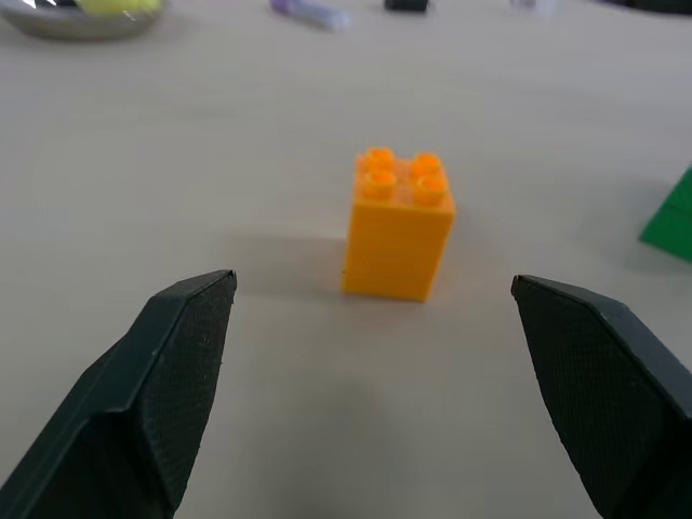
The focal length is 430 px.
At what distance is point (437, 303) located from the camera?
163mm

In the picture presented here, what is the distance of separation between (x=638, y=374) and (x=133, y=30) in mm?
421

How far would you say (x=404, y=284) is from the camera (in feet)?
0.511

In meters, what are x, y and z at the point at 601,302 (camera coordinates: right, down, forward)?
(0.045, 0.007, 0.075)

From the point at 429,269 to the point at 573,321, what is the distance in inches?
2.94

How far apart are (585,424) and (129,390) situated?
2.85 inches

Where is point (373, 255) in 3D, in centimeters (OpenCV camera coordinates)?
(0.9, -0.2, 14.9)

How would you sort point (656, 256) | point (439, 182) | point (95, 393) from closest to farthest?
point (95, 393) < point (439, 182) < point (656, 256)

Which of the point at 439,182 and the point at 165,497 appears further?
the point at 439,182

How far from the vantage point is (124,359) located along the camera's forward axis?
0.202 ft

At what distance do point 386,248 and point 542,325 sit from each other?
0.218 ft

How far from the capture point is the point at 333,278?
167 mm

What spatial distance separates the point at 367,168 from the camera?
15.0 centimetres

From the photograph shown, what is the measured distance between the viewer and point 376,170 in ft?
0.479

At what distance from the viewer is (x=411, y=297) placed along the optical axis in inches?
6.29

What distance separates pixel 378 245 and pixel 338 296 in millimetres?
27

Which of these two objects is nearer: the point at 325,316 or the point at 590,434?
the point at 590,434

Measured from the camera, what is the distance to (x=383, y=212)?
0.139 m

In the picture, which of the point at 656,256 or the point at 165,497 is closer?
the point at 165,497

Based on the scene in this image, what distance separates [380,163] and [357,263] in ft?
0.117

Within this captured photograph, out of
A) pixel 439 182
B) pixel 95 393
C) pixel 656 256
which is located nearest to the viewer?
pixel 95 393

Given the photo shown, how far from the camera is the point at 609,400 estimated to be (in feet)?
0.219

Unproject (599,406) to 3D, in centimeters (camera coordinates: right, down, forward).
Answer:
(4.1, 2.4, 6.9)
